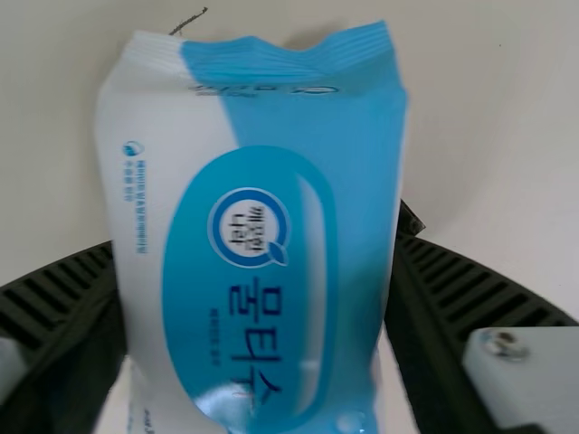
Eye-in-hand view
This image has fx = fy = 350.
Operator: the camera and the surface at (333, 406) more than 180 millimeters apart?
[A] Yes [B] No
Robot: B
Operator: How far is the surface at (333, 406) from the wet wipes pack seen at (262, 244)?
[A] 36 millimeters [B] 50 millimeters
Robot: B
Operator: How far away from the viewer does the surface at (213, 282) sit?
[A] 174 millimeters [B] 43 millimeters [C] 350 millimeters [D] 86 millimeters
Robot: D
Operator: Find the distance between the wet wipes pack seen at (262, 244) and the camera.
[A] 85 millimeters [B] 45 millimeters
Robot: A
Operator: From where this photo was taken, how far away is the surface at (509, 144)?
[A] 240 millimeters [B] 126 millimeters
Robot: B
